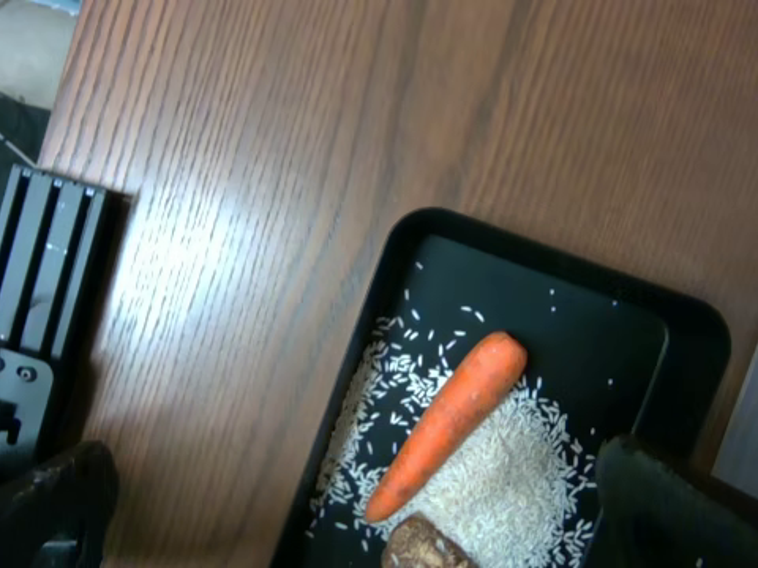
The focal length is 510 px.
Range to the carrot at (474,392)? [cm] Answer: The carrot at (474,392) is at a depth of 28.1cm.
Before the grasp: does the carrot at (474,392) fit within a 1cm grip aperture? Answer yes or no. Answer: no
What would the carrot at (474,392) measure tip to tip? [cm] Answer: At its longest, the carrot at (474,392) measures roughly 13.3cm.
